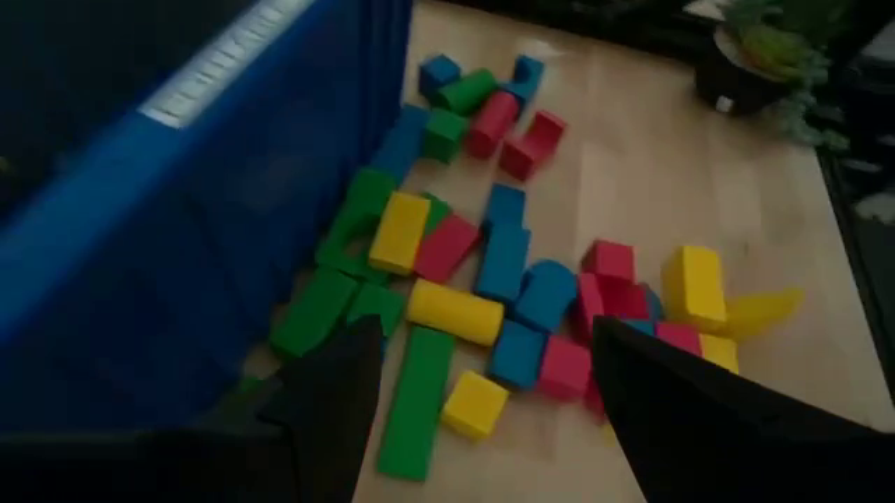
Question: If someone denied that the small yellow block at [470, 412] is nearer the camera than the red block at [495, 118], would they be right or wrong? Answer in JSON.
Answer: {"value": "wrong"}

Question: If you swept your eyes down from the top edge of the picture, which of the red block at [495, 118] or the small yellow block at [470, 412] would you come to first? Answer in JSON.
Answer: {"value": "the red block"}

